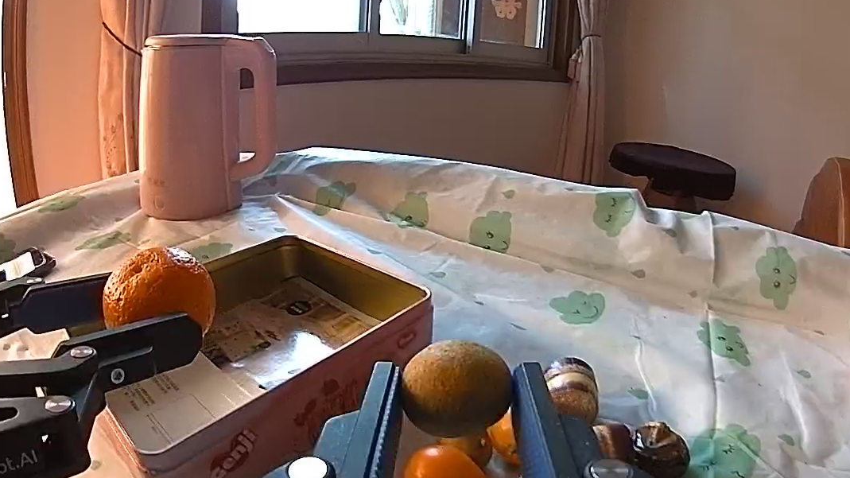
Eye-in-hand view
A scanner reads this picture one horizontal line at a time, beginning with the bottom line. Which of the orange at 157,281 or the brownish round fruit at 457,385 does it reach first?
the brownish round fruit

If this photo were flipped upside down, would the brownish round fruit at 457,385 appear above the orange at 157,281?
yes

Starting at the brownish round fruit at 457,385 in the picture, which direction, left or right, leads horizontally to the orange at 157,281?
left

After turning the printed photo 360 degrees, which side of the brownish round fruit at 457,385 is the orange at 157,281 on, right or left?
left

